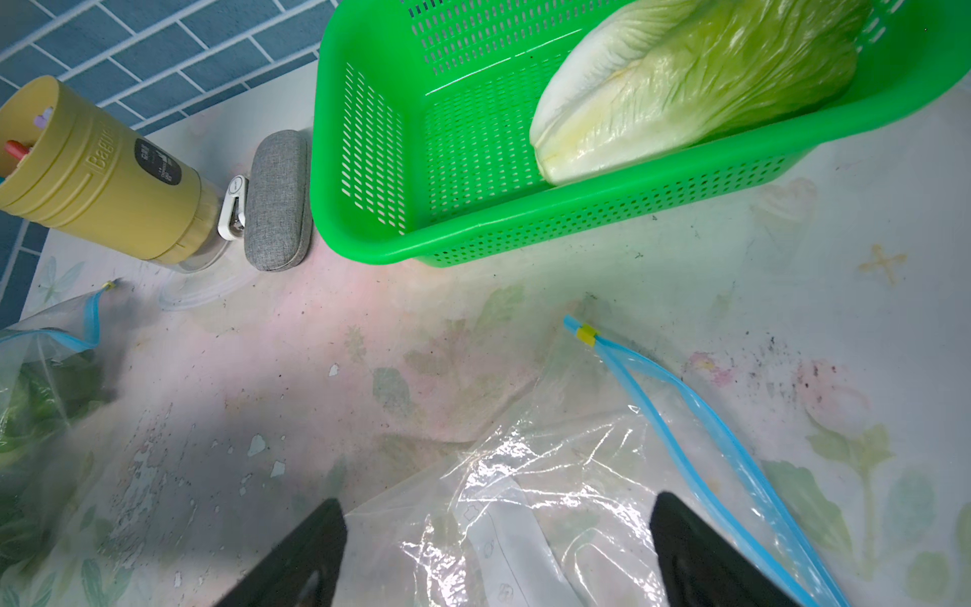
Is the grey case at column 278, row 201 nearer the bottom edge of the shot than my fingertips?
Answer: No
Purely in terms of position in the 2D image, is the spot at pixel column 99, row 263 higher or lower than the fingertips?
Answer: Higher
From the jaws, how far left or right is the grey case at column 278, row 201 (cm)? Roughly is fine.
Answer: Left: 23cm
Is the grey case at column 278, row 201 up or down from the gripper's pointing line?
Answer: Up
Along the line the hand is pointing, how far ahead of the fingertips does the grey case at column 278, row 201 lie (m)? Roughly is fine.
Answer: Approx. 0.31m
